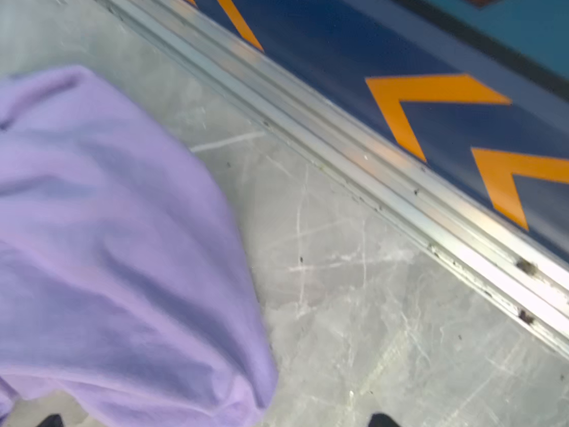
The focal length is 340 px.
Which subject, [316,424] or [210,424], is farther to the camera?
[316,424]

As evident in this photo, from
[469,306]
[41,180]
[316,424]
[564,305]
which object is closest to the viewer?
[41,180]

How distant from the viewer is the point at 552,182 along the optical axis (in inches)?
9.52

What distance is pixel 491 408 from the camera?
223 mm

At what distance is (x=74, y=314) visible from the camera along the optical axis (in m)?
0.166

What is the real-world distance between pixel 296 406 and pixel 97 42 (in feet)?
1.002

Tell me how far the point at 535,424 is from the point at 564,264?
0.391 feet

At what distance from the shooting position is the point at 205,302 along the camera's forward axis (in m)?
0.185

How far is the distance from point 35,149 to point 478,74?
252mm

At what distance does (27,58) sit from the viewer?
269 millimetres

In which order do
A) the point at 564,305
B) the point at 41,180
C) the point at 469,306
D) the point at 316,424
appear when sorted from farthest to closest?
the point at 564,305 > the point at 469,306 > the point at 316,424 > the point at 41,180

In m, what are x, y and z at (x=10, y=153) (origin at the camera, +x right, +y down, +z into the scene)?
(-0.169, -0.035, 0.186)

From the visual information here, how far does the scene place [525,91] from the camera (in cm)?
20.4

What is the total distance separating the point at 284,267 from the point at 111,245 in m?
0.114

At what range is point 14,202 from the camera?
174mm

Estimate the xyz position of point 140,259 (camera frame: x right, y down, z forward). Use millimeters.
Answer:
(-77, 23, 172)

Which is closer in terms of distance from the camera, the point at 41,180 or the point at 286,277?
the point at 41,180

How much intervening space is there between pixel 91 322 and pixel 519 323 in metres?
0.250

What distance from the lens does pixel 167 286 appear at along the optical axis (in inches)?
6.91

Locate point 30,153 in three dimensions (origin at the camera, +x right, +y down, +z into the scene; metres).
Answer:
(-0.153, -0.034, 0.184)

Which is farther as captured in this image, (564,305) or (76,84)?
(564,305)

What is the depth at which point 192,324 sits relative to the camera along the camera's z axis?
178 millimetres

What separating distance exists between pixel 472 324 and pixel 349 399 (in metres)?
0.086
